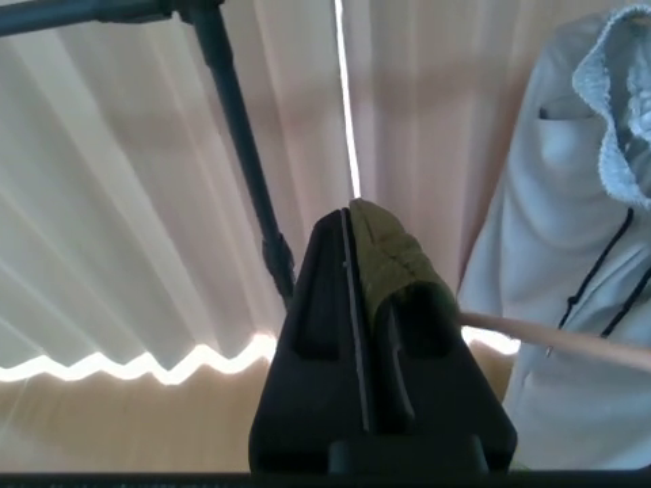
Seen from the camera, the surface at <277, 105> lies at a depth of 62.5 centimeters.
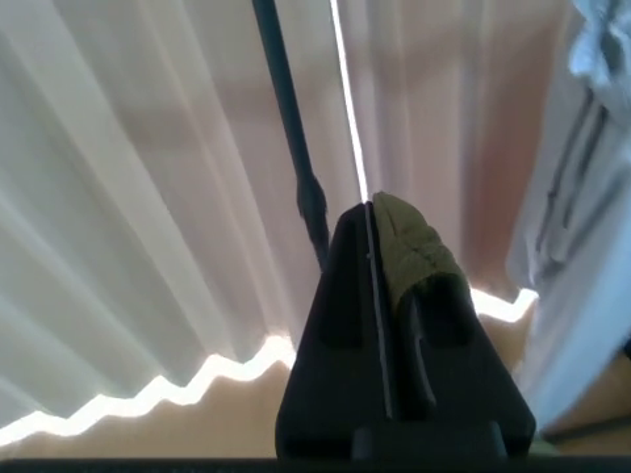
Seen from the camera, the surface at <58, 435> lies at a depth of 125.6 centimeters.
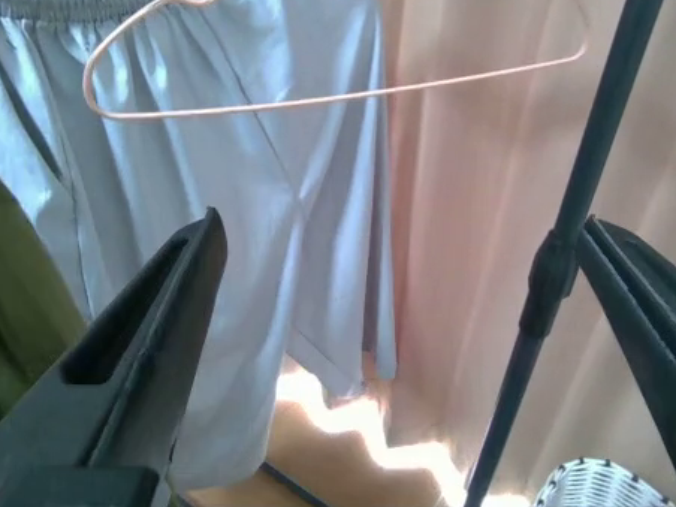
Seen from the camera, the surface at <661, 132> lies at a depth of 49.7 centimeters.
